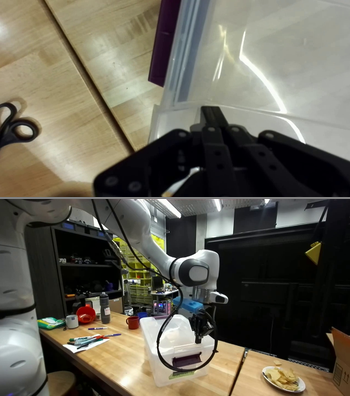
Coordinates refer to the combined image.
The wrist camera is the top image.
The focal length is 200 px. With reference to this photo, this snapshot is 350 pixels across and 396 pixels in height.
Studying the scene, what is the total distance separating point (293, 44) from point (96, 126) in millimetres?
333

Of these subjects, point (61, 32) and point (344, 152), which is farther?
point (344, 152)

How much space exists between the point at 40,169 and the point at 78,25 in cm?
25.3

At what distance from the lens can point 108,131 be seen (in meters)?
0.336

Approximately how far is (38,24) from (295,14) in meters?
0.366

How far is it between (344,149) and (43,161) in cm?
53.0

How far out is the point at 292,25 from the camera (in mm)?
300

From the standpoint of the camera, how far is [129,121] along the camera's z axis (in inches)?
13.14

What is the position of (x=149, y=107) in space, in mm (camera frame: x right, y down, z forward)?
(-41, 14, 328)

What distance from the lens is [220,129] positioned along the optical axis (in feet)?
0.421

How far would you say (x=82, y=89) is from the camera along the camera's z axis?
0.314m

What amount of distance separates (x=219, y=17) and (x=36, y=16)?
0.256 metres

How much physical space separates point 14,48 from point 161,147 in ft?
1.002

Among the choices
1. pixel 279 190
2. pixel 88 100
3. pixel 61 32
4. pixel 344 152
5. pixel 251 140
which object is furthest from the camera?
pixel 344 152

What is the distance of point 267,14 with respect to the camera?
0.966 ft

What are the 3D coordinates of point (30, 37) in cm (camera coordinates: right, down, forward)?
(-20.4, -8.6, 28.9)

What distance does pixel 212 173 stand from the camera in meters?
0.082

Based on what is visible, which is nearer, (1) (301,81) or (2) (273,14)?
(2) (273,14)

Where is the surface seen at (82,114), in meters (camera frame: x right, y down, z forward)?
(-0.147, 0.025, 0.325)

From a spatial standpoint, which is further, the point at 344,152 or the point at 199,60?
the point at 344,152

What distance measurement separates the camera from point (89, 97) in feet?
1.043

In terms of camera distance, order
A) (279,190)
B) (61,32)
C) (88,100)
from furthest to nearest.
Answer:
1. (88,100)
2. (61,32)
3. (279,190)

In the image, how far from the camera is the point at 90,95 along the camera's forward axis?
0.317m
